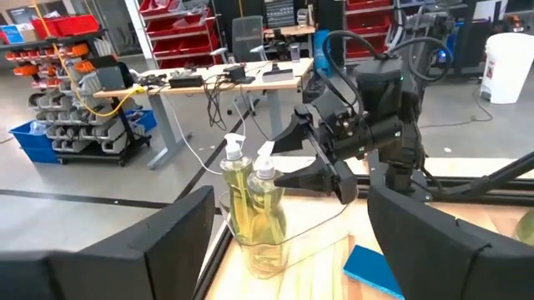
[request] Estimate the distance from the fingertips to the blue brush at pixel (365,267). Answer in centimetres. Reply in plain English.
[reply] It measures 44.4 cm.
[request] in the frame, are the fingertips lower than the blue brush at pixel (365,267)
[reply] No.
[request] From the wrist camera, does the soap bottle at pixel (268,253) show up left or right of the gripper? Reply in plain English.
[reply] Left.
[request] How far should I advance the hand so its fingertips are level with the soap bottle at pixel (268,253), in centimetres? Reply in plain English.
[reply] 28.2 cm along the approach axis.
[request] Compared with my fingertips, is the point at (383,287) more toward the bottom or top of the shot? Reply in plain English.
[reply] The point at (383,287) is closer to the bottom edge than the fingertips.
